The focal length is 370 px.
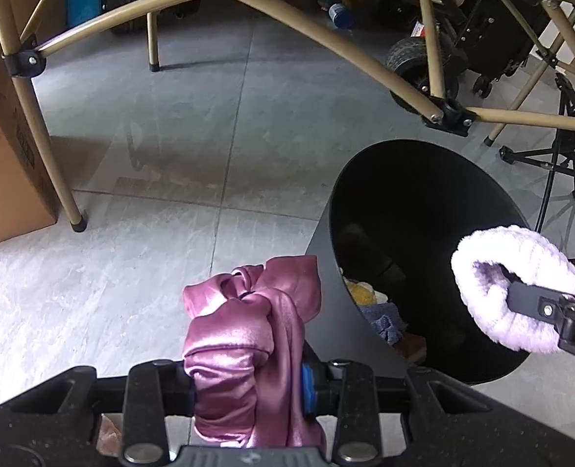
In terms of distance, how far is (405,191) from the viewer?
0.38 metres

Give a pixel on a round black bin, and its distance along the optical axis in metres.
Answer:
(426, 204), 0.388 metres

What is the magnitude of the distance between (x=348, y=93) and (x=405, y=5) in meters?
0.51

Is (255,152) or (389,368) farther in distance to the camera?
(255,152)

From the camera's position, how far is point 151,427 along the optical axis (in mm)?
63

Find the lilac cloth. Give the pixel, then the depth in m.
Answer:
(510, 282), 0.203 m

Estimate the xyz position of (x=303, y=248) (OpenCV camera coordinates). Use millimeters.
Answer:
(25, 23, 569)

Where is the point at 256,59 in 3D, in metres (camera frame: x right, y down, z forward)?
(-0.066, -0.417, 0.806)

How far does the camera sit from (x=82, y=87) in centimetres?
67.0

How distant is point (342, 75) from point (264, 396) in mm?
864

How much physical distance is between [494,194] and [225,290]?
30.1cm

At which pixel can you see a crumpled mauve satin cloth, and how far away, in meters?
(250, 321), 0.119 meters

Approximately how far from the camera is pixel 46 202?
1.515 ft

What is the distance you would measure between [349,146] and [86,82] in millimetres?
588

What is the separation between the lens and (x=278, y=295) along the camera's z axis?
138 mm

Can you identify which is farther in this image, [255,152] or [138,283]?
[255,152]

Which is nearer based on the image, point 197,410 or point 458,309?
point 197,410

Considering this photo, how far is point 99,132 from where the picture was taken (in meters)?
0.61

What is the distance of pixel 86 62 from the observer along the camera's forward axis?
718 millimetres

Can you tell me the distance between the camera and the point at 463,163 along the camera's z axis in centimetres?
33.0
